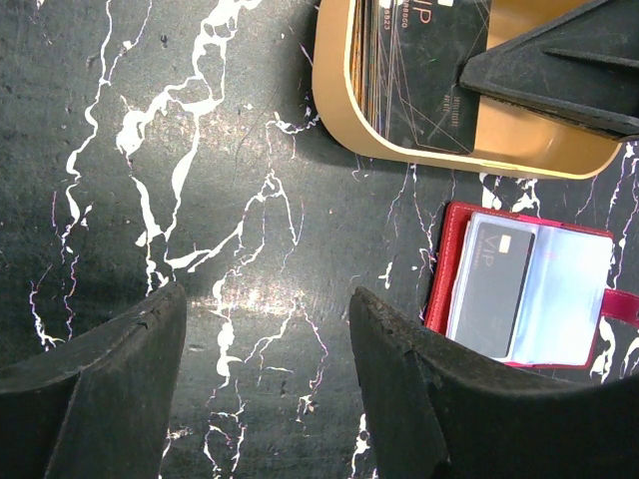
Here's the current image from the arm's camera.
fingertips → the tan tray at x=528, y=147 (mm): 223
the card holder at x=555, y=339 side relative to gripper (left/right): right
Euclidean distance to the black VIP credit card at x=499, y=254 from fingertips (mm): 190
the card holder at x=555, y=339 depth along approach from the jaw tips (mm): 58
